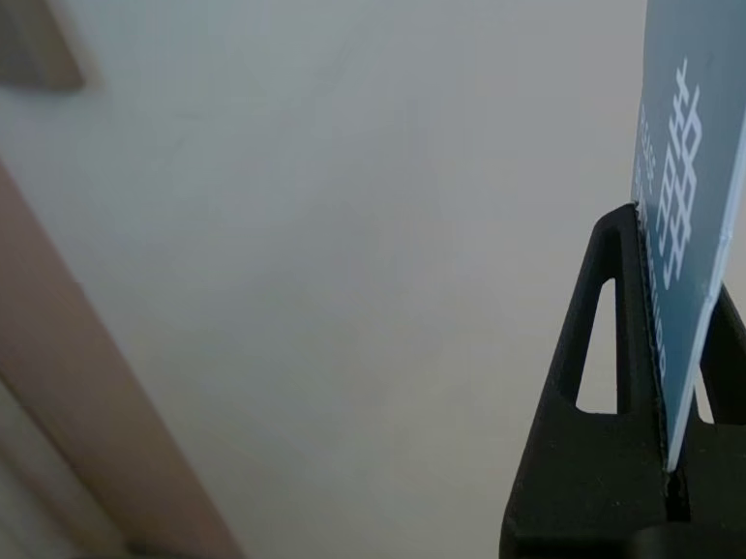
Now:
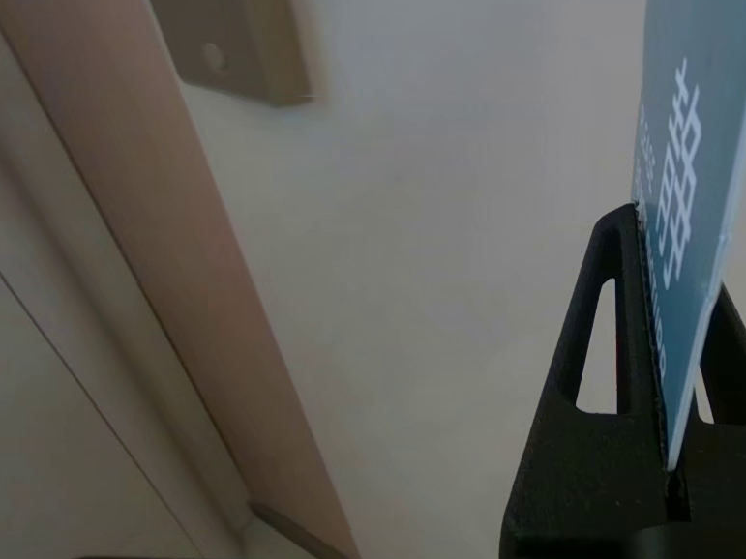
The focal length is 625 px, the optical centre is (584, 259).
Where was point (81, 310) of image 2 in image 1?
out of view
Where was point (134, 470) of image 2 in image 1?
out of view
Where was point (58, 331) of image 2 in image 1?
out of view
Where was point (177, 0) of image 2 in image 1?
out of view
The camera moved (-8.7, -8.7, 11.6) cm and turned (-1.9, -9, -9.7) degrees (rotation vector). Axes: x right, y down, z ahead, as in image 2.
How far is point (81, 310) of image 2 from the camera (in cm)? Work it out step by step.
Match in image 1: out of view, so can't triangulate
Estimated depth ≈ 64.2 cm
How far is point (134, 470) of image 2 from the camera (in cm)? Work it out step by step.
Match in image 1: out of view, so can't triangulate
Estimated depth ≈ 73.8 cm
